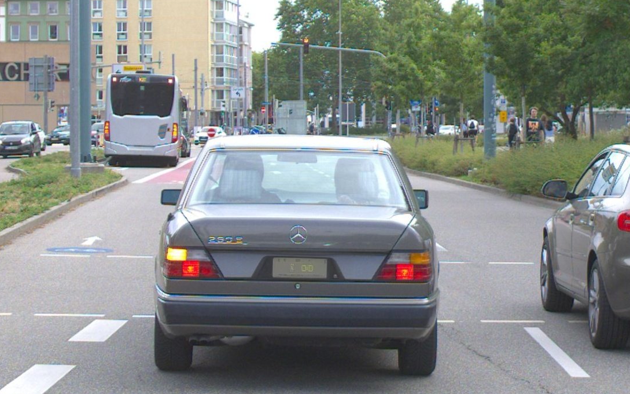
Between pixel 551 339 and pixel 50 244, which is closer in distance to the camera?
pixel 551 339

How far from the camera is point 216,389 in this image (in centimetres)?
1097

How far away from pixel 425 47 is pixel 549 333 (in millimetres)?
58812

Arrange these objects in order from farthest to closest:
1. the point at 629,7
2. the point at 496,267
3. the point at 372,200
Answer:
the point at 629,7
the point at 496,267
the point at 372,200

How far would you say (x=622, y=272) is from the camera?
13.4m

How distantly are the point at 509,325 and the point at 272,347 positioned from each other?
13.9 ft

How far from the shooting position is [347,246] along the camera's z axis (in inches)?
417

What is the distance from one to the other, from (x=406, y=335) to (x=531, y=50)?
1389 inches

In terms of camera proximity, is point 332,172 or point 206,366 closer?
point 332,172

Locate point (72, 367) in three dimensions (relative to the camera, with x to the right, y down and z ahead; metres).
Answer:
(-1.46, 1.02, 11.97)

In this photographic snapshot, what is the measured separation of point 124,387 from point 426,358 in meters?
1.73

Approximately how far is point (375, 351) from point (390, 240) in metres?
0.61

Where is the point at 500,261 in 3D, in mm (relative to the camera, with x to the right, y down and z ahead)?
(2009, 689, 21458)

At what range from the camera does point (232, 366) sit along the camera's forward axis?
480 inches

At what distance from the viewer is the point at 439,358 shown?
37.4ft

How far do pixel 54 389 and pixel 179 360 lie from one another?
81 cm

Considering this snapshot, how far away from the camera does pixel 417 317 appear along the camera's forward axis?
10.5 meters

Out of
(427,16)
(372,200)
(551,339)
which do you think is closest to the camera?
(372,200)

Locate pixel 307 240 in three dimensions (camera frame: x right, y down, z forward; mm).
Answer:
(-41, 230, 10538)

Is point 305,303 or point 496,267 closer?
point 305,303

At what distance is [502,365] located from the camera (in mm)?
12666

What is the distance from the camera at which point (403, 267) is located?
1065 cm

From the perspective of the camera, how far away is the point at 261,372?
467 inches
